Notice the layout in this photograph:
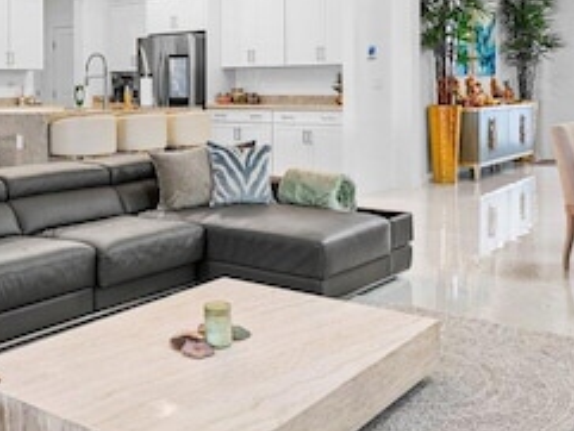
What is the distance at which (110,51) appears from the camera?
9683mm

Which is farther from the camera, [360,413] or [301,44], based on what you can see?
[301,44]

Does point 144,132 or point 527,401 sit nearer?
point 527,401

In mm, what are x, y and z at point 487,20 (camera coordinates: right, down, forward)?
(2297, -2316, 9493)

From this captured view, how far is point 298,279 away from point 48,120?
7.58 ft

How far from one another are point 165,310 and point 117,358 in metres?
0.51

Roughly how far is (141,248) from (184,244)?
0.31 metres

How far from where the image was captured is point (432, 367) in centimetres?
317

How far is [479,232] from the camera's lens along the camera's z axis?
248 inches

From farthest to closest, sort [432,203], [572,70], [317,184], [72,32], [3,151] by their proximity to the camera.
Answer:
[572,70] > [72,32] > [432,203] > [3,151] > [317,184]

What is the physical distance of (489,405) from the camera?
3.07 m

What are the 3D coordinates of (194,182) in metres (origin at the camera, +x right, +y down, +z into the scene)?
(-0.56, -0.20, 4.61)

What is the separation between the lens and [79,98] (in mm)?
7771

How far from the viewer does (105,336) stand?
8.86ft

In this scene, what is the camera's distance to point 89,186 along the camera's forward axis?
4.33 metres

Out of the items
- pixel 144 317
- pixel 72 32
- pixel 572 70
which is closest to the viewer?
pixel 144 317

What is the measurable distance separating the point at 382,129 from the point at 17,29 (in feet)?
13.6

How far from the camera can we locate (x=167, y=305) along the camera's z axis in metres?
3.08

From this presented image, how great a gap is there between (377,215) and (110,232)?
1588mm

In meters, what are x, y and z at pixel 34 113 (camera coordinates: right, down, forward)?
(-1.95, -0.78, 5.76)

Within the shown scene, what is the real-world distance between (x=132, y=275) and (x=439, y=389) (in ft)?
4.82

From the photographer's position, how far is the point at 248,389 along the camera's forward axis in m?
2.37
